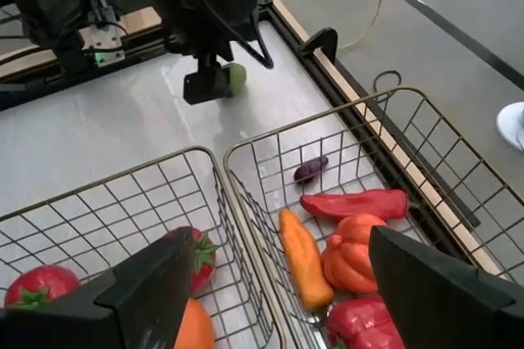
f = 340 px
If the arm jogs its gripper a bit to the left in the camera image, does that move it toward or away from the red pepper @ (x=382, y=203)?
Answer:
Away from.
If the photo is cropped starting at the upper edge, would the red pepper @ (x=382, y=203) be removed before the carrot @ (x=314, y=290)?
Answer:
Yes.
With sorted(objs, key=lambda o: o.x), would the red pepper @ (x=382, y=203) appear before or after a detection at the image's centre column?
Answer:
After.
